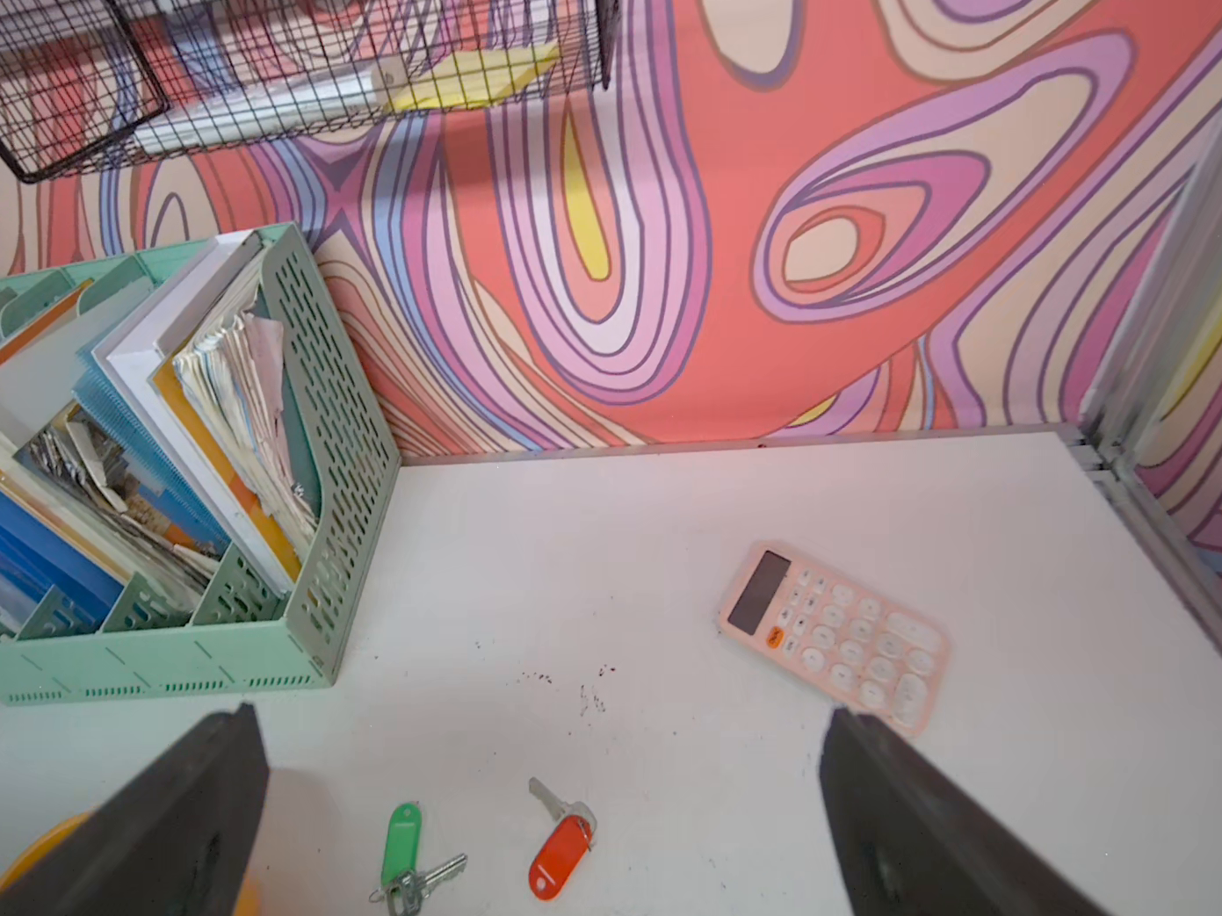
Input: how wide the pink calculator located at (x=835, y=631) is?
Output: 8.5 centimetres.
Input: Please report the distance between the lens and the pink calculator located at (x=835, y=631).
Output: 43.6 centimetres.
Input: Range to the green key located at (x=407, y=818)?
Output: 40.9 centimetres.
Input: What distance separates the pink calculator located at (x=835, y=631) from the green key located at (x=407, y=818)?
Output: 33.0 centimetres.
